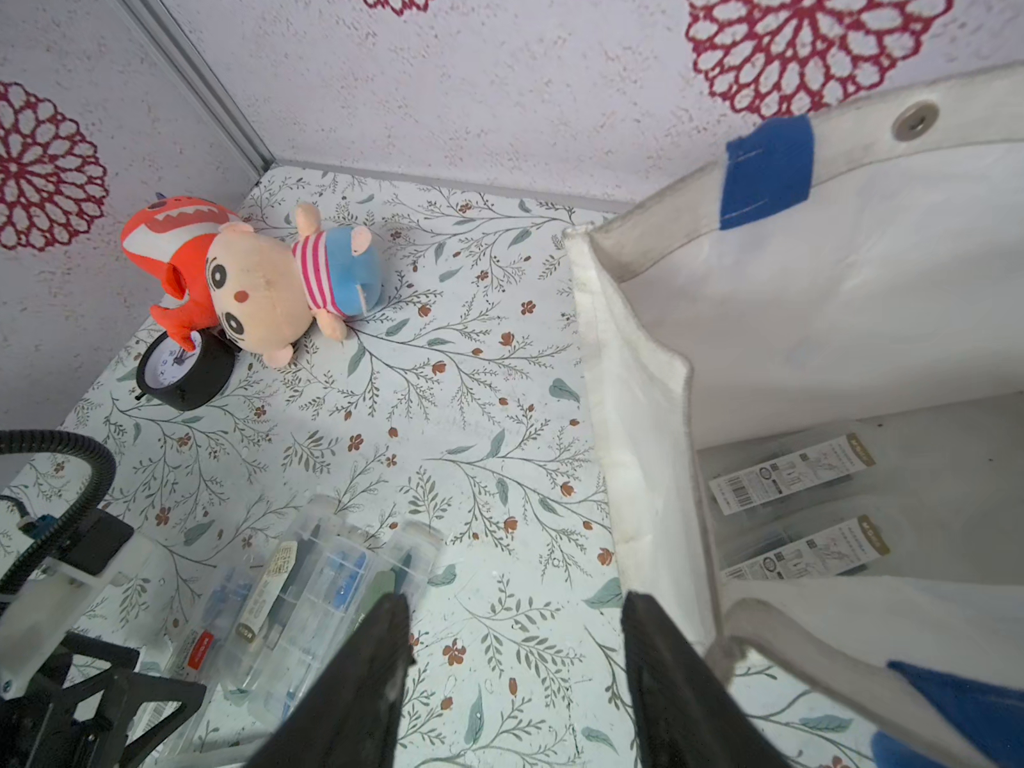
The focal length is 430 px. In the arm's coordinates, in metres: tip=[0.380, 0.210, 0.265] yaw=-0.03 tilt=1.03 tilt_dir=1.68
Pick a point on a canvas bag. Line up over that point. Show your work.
Canvas bag: pixel (839, 299)
Going straight down, the gripper lands at: (599, 647)
Error right in the image: about 0.164 m
Error up in the image: about 0.164 m
Image right, in the arm's axes = (cos(yaw), sin(yaw)) = (cos(-0.03), sin(-0.03)) = (1.000, -0.030)
Image up, in the arm's axes = (-sin(yaw), cos(yaw)) = (0.030, 1.000)
Move = error right * image right + error up * image up = 0.164 * (1.000, -0.030) + 0.164 * (0.030, 1.000) = (0.169, 0.159) m
Goal = tip + move = (0.380, 0.210) + (0.169, 0.159) = (0.549, 0.369) m
Length of the move = sqrt(0.169^2 + 0.159^2) = 0.232 m
Lined up to begin with (within 0.02 m)? 0.232 >= 0.02, so no
